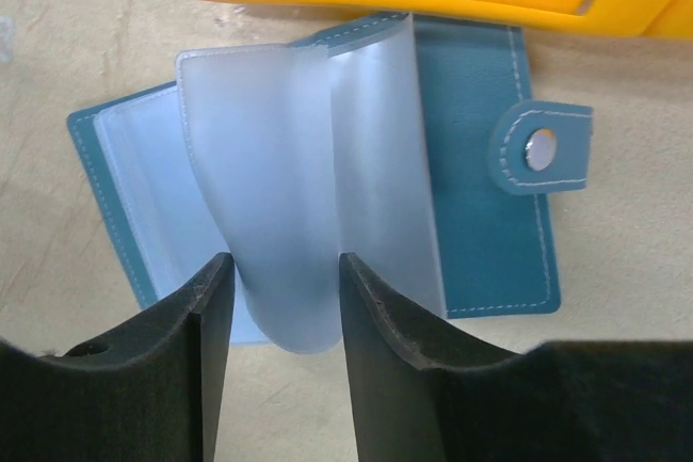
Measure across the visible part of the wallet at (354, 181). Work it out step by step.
True size ~ 17.0 cm
Opposite edges: (105, 224), (589, 142)
Size in pixels = sqrt((589 - 105)**2 + (224 - 142)**2) = 491 px
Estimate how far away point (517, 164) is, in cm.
13.2
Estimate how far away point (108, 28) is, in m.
0.168
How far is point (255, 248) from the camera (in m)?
0.155
